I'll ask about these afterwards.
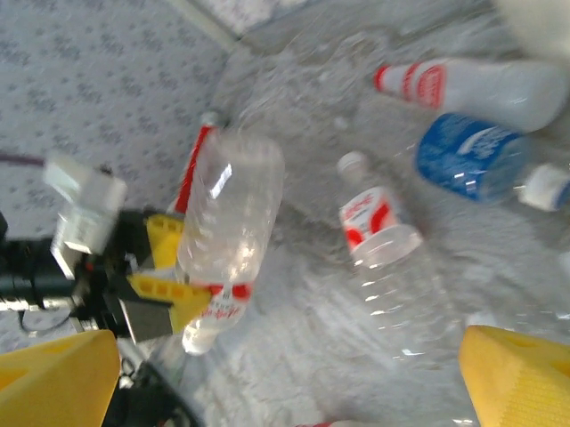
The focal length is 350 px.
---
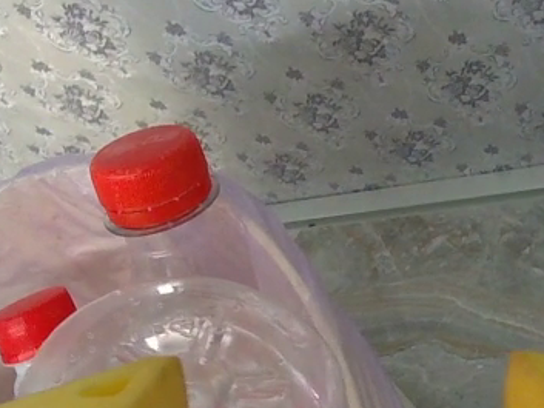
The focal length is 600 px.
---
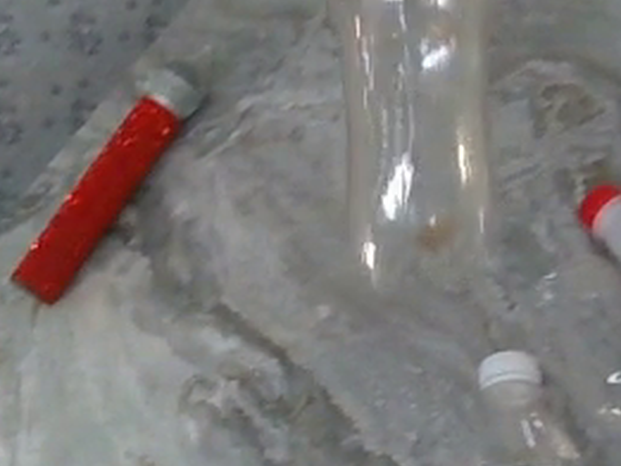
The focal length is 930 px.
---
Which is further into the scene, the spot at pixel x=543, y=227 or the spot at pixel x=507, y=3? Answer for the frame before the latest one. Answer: The spot at pixel x=543, y=227, it's more distant.
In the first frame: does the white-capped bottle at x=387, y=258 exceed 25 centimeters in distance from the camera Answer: Yes
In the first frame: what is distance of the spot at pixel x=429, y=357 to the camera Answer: I'd say 30.3 centimeters.
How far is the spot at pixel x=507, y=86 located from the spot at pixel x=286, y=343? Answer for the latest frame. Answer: Estimated: 24.2 centimeters.
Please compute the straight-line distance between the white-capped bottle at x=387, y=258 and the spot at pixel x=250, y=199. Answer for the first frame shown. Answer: Just about 16.5 centimeters.
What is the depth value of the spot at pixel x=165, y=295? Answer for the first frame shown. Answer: The camera is 25.7 centimeters from the spot at pixel x=165, y=295.
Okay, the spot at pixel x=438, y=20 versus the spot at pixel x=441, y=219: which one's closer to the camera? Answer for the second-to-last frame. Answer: The spot at pixel x=438, y=20, by the look of it.
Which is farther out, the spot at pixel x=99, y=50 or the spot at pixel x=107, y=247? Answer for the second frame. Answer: It would be the spot at pixel x=99, y=50.
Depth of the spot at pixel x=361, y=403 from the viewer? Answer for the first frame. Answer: It's about 33.1 centimeters away.
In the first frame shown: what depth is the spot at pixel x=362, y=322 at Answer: Close to 36.0 centimeters.
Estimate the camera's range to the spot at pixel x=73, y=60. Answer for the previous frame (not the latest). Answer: Estimated at 43.9 centimeters.
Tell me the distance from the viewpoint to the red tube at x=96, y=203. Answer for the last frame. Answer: 74.8 centimeters, roughly.
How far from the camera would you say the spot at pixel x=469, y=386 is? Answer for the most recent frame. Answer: The camera is 55.1 centimeters from the spot at pixel x=469, y=386.
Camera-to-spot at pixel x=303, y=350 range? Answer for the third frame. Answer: About 62.0 centimeters.
